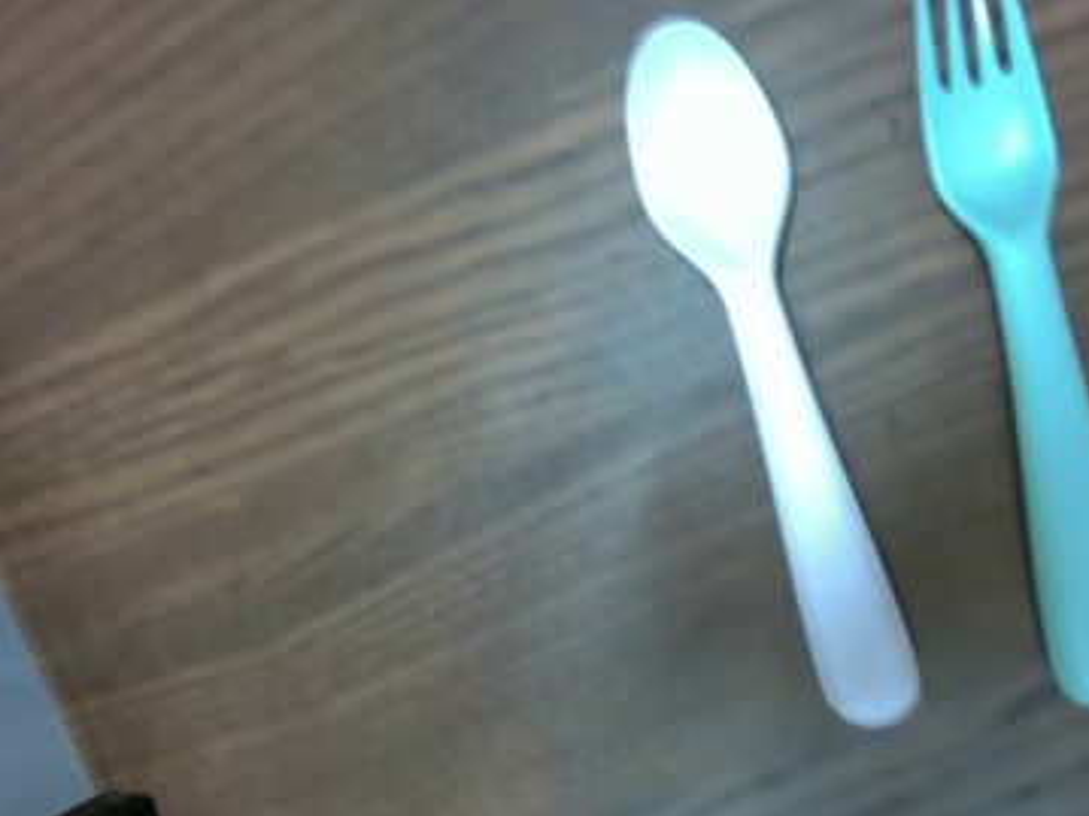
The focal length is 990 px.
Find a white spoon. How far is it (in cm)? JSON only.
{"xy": [705, 134], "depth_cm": 21.0}
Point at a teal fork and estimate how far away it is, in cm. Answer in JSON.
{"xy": [981, 98], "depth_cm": 20.3}
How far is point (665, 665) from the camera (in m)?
0.236
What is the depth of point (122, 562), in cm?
26.1
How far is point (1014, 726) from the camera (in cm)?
22.3
